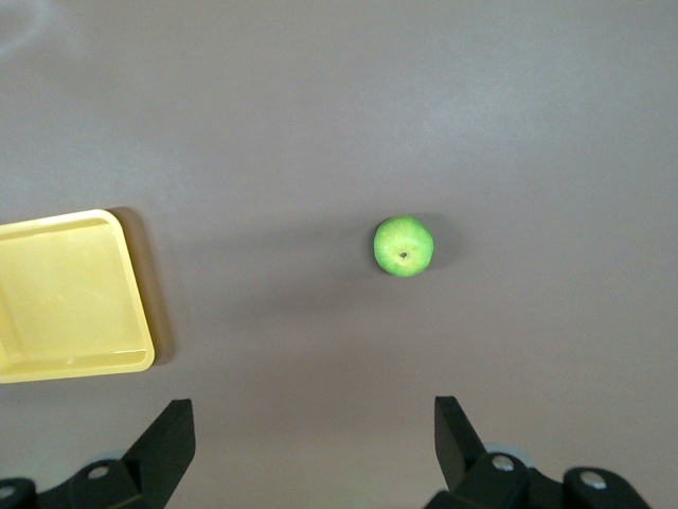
Query: whats the distance to the apple from the gripper fingers
Result: About 363 mm
